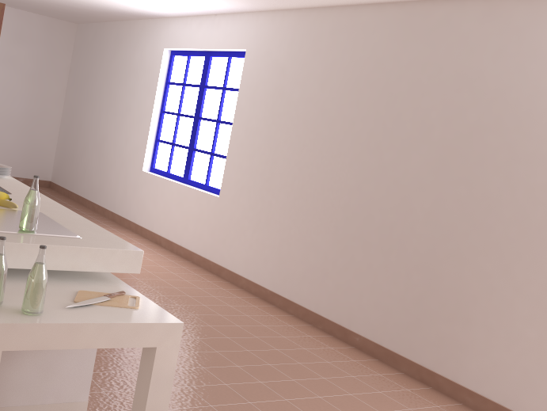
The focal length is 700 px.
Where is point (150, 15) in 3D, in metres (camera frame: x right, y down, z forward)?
(-1.43, -2.21, 8.02)

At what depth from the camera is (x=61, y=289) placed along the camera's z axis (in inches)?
106

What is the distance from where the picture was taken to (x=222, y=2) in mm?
6364

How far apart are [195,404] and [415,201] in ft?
6.93

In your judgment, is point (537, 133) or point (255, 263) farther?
point (255, 263)

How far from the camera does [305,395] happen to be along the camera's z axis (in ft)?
12.9

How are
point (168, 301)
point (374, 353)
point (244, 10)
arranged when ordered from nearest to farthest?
1. point (374, 353)
2. point (168, 301)
3. point (244, 10)

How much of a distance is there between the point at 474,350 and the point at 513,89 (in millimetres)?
1590

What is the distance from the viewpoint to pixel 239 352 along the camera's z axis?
14.6 ft

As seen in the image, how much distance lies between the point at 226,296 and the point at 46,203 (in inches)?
95.5

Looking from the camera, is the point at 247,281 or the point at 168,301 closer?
the point at 168,301

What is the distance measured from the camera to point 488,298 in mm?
4274

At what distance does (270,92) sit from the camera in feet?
20.4

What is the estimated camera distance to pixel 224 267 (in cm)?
655

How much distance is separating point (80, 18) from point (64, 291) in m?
7.70

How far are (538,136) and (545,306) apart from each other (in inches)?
37.8

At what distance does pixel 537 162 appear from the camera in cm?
409

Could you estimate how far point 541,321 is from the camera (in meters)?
4.00

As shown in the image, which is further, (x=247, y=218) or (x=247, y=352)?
(x=247, y=218)

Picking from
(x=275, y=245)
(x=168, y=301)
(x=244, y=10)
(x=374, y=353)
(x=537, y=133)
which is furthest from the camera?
(x=244, y=10)

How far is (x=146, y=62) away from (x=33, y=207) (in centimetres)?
572

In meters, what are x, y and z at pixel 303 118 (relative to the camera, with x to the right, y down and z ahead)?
(0.25, -0.72, 5.82)

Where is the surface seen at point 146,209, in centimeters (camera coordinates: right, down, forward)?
(-145, 4, 792)
